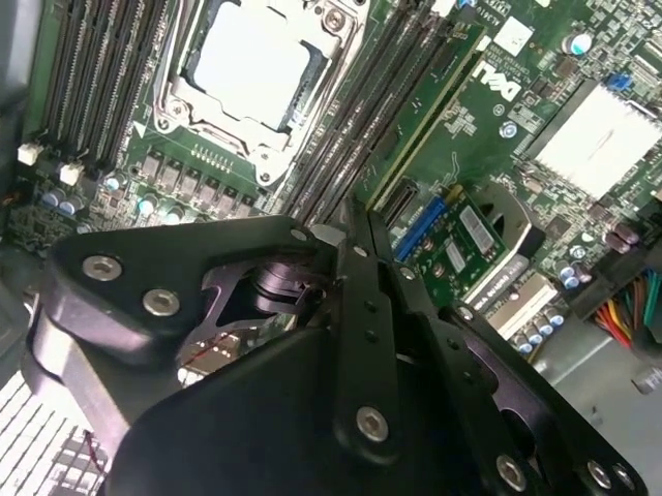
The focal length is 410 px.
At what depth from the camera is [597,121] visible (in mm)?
186

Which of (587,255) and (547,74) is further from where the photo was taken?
(587,255)

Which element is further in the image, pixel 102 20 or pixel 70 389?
pixel 102 20

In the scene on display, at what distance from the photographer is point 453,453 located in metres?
0.071

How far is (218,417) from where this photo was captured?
0.062 metres

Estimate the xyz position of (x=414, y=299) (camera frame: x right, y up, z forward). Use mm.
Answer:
(24, -16, 119)

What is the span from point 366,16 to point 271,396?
16.6 centimetres

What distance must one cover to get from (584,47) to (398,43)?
0.079 meters

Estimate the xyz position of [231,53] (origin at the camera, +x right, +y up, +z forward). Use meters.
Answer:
(-0.043, 0.084, 0.179)

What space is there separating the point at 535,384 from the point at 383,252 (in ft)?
0.197

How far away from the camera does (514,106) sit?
19.5 centimetres

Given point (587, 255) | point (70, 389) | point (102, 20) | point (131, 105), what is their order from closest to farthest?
1. point (70, 389)
2. point (102, 20)
3. point (131, 105)
4. point (587, 255)

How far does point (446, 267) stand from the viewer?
18.5 centimetres

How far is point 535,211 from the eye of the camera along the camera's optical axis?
221 millimetres

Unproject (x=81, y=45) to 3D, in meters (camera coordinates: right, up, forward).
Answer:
(-0.113, 0.090, 0.184)

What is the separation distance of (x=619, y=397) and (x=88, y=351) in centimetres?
24.9

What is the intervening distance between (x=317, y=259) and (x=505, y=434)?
0.067m

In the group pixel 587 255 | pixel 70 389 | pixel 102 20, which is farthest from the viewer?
pixel 587 255

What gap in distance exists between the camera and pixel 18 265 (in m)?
0.234

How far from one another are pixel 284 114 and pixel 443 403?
0.153 metres

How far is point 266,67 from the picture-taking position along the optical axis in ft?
0.597

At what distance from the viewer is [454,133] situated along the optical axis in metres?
0.202

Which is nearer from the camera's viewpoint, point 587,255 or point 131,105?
point 131,105
